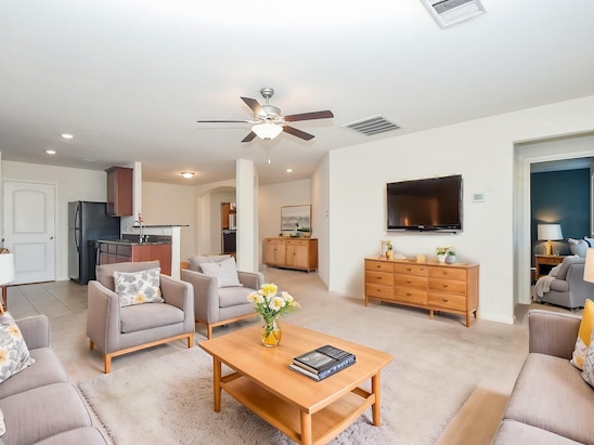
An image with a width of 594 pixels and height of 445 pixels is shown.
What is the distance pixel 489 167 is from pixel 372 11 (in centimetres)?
288

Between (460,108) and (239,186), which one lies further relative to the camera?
(239,186)

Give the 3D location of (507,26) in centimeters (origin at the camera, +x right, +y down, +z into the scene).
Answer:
(134, -125, 211)

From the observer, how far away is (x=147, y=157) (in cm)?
583

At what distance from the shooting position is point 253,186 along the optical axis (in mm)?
6357

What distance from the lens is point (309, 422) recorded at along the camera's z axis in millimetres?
1510

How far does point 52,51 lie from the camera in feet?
7.46

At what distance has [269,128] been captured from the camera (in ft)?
9.28

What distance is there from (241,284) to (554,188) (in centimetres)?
727

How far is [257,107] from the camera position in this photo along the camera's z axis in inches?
100

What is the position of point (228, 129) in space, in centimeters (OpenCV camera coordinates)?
(-89, -120, 417)

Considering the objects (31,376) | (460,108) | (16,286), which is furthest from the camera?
(16,286)

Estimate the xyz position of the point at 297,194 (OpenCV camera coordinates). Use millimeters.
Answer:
(8, -760, 8733)

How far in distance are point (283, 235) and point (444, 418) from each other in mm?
7036

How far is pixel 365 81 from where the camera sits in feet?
9.35

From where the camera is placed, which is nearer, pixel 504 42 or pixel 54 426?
pixel 54 426

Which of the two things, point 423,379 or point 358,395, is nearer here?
point 358,395

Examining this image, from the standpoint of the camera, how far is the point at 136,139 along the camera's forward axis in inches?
182

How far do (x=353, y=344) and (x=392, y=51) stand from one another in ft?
6.82

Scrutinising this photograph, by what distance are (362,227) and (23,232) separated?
21.1 ft

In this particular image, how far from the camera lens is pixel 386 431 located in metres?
1.90

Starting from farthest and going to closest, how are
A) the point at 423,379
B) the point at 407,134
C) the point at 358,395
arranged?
1. the point at 407,134
2. the point at 423,379
3. the point at 358,395

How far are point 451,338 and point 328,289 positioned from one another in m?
2.43
